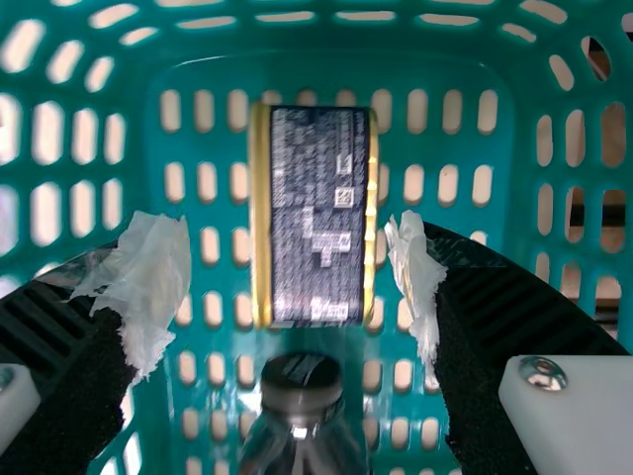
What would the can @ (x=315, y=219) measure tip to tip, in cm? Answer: 9 cm
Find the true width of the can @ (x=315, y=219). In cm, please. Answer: 5 cm
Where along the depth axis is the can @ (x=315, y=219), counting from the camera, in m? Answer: 0.16 m
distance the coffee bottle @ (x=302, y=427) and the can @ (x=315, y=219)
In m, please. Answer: 0.10 m
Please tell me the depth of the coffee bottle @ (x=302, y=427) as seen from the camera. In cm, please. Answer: 17 cm
